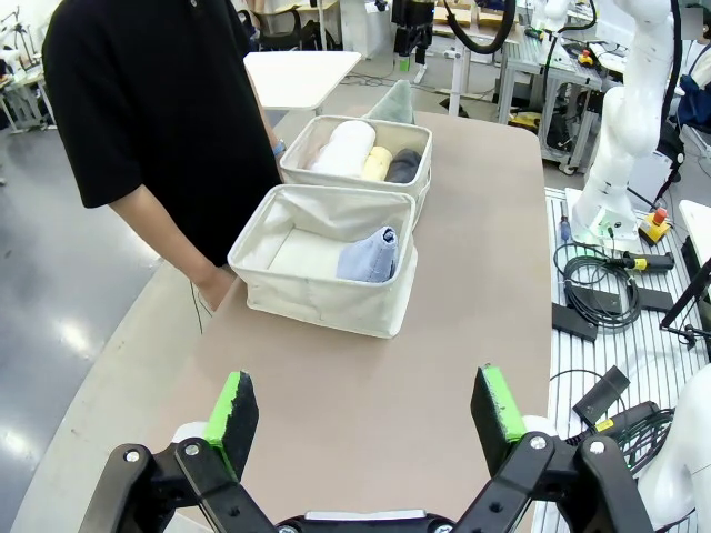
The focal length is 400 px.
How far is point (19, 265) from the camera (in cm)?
213.5
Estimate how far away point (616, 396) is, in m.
0.68
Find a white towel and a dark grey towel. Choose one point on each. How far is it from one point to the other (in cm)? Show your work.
White towel: at (341, 158), depth ≈ 78.2 cm
Dark grey towel: at (406, 163), depth ≈ 85.5 cm
Offset in the image plane ≈ 13.9 cm
Depth offset = 85.5 - 78.2 = 7.3 cm
Total distance = sqrt(offset in the image plane^2 + depth offset^2) = sqrt(13.9^2 + 7.3^2) = 15.7 cm
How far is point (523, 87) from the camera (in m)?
2.83
